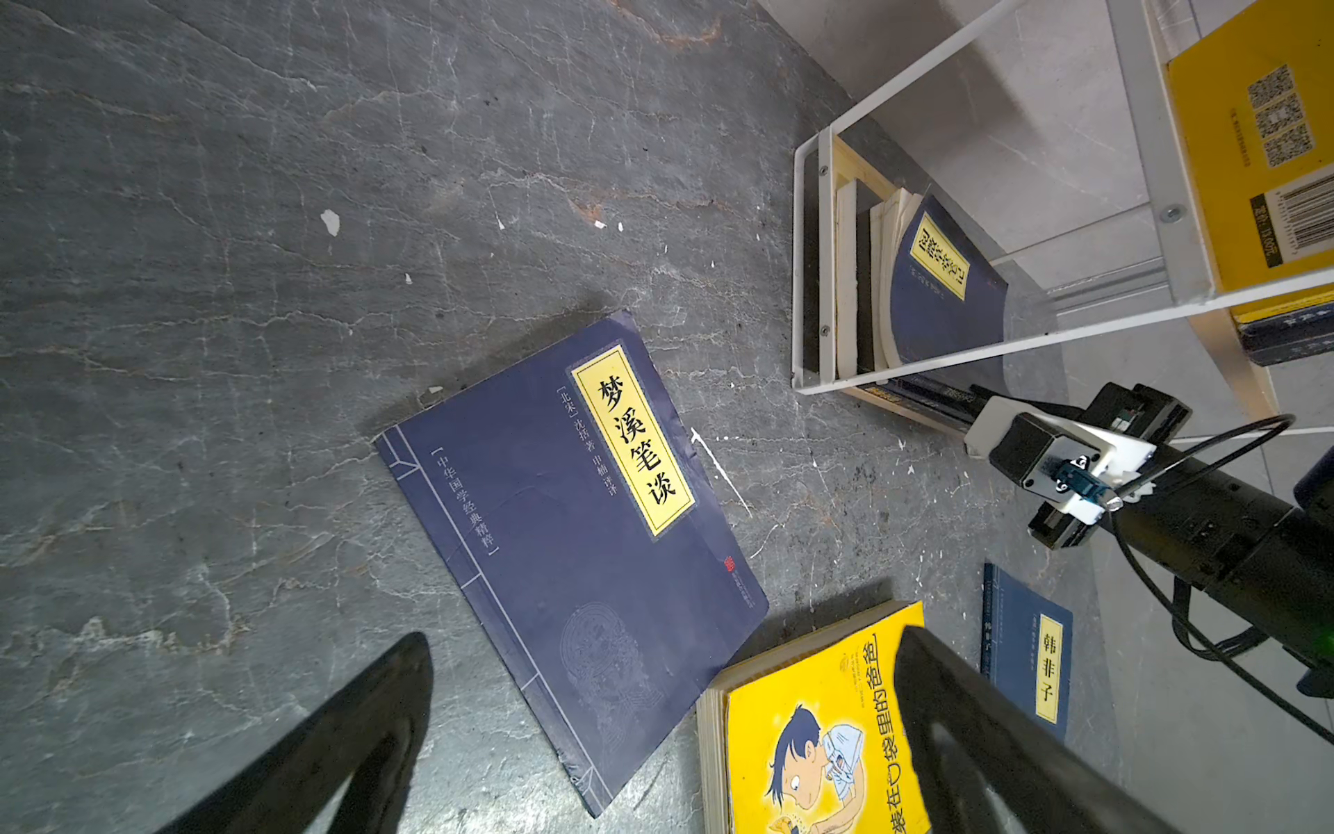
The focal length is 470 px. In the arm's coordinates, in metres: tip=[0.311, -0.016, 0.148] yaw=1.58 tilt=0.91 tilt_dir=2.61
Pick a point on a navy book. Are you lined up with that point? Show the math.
Navy book: at (549, 473)
Going straight down, the gripper lands at: (489, 600)
Gap right in the image ≈ 0.021 m
Gap up in the image ≈ 0.052 m
Image right, in the arm's axes = (cos(yaw), sin(yaw)) = (cos(1.58), sin(1.58)) = (-0.009, 1.000)
Image up, in the arm's axes = (-sin(yaw), cos(yaw)) = (-1.000, -0.009)
Move = gap right × image right + gap up × image up = 0.021 × (-0.009, 1.000) + 0.052 × (-1.000, -0.009) = (-0.052, 0.021) m
Goal = tip + move = (0.311, -0.016) + (-0.052, 0.021) = (0.259, 0.005) m
Length of the move = √((-0.052)² + 0.021²) = 0.056 m
Lined up (within 0.02 m)? 0.056 ≥ 0.02, so no
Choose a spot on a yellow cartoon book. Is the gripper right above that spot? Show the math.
Yellow cartoon book: at (803, 742)
Going straight down, the gripper lands at: (489, 600)
Gap right in the image ≈ 0.189 m
Gap up in the image ≈ -0.085 m
Image right, in the arm's axes = (cos(yaw), sin(yaw)) = (cos(1.58), sin(1.58)) = (-0.009, 1.000)
Image up, in the arm's axes = (-sin(yaw), cos(yaw)) = (-1.000, -0.009)
Move = gap right × image right + gap up × image up = 0.189 × (-0.009, 1.000) + (-0.085) × (-1.000, -0.009) = (0.083, 0.190) m
Goal = tip + move = (0.311, -0.016) + (0.083, 0.190) = (0.394, 0.174) m
Length of the move = √(0.083² + 0.190²) = 0.207 m
Lined up (within 0.02 m)? 0.207 ≥ 0.02, so no
